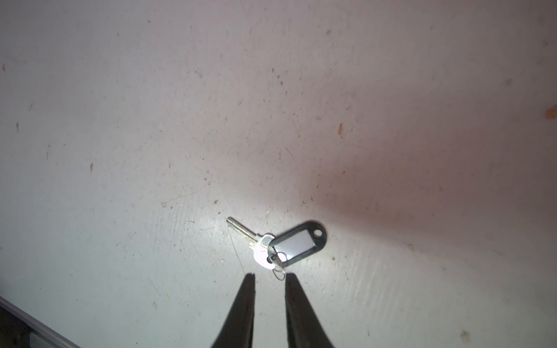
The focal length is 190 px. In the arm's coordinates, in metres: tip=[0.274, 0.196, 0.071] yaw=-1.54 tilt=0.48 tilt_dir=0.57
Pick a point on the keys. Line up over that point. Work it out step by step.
Keys: at (271, 244)
Spot straight below the gripper: (290, 238)
Offset right in the picture ≈ -0.015 m
Offset up in the picture ≈ -0.007 m
Picture right, in the arm's axes = (cos(yaw), sin(yaw)) = (cos(-1.54), sin(-1.54)) = (0.031, -1.000)
Picture up, in the arm's axes = (-sin(yaw), cos(yaw)) = (1.000, 0.031)
Move = offset right × picture right + offset up × picture up = -0.015 × (0.031, -1.000) + (-0.007) × (1.000, 0.031) = (-0.007, 0.015) m
Target = tip + move = (0.274, 0.196) + (-0.007, 0.015) = (0.267, 0.211) m
Distance to move = √((-0.007)² + 0.015²) = 0.017 m
Lined up already (within 0.02 m)? 0.017 < 0.02, so yes
